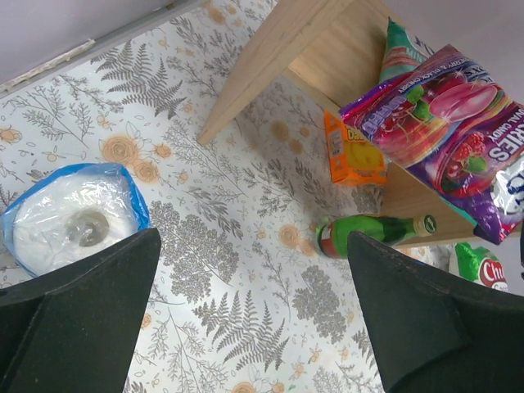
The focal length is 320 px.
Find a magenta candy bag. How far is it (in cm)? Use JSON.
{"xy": [440, 119], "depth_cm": 23.7}
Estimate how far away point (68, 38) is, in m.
0.41
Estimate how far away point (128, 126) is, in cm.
42.8
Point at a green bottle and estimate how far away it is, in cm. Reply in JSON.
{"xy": [390, 231], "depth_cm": 44.0}
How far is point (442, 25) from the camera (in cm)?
54.6
